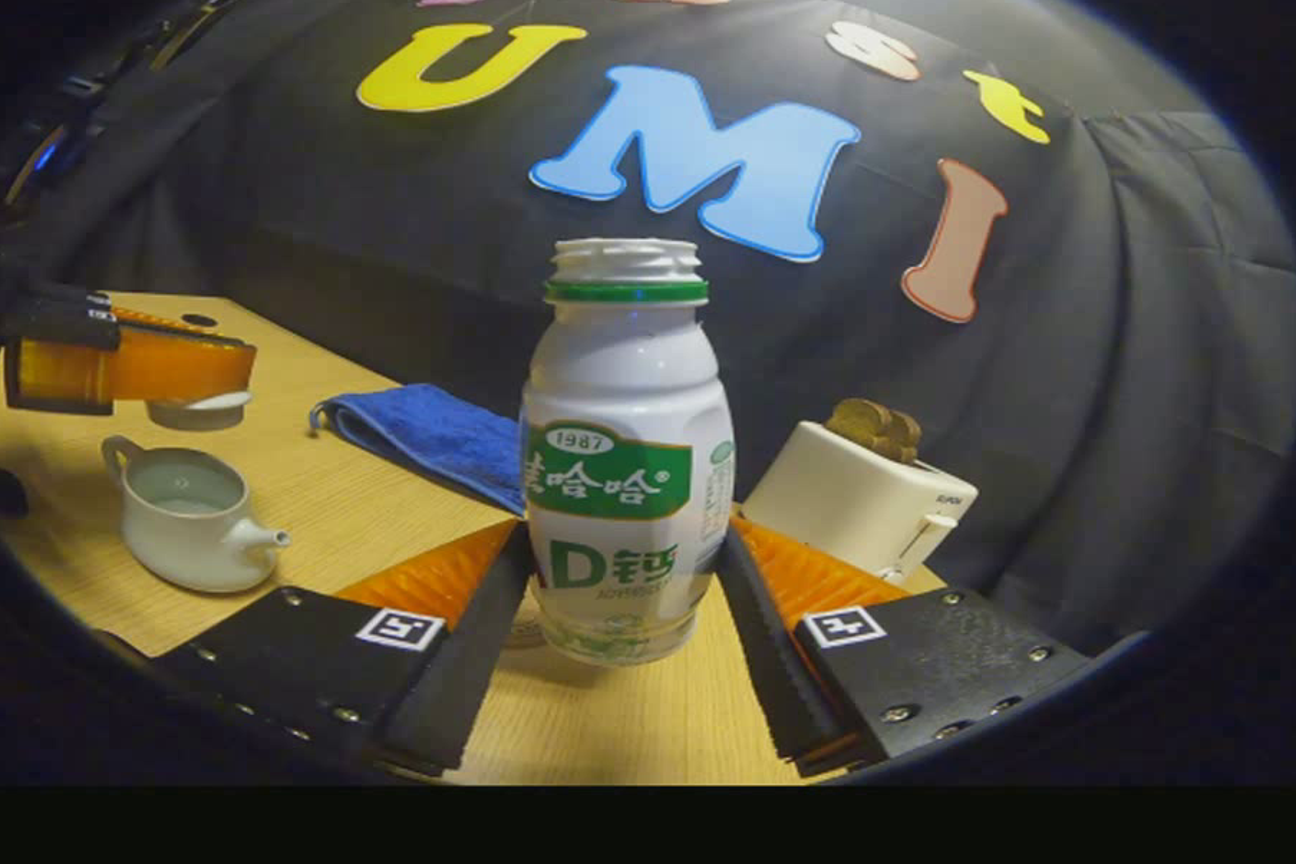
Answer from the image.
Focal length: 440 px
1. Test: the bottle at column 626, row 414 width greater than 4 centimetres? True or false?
true
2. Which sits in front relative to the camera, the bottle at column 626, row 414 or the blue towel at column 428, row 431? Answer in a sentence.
Comparing the bottle at column 626, row 414 and the blue towel at column 428, row 431, the smaller distance from the camera belongs to the bottle.
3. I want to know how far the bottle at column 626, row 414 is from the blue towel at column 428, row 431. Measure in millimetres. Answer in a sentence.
In the real scene, the bottle at column 626, row 414 and the blue towel at column 428, row 431 are separated by 307 millimetres, point to point.
